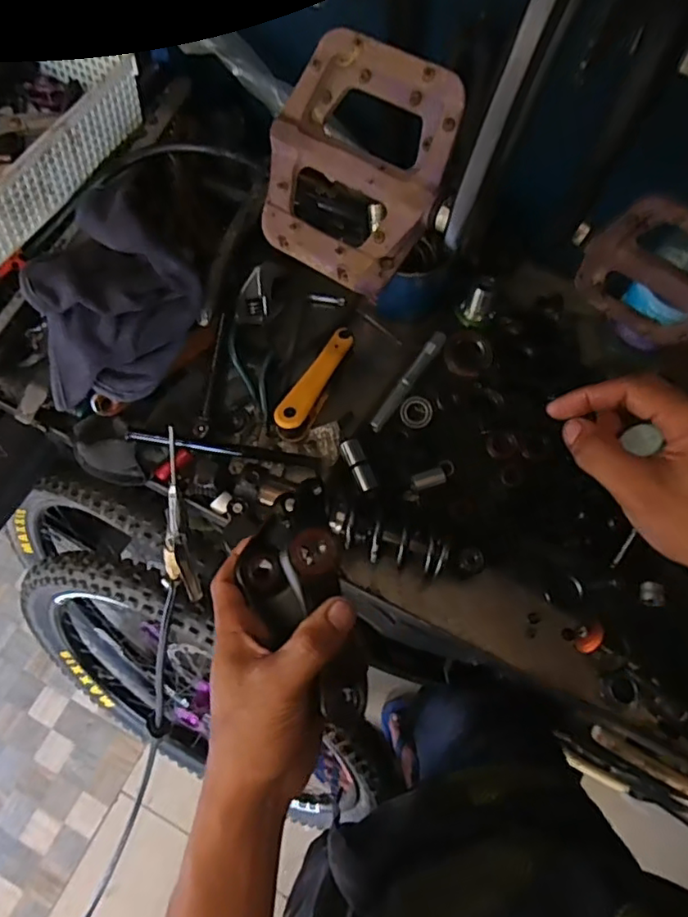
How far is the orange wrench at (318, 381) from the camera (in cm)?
59.3
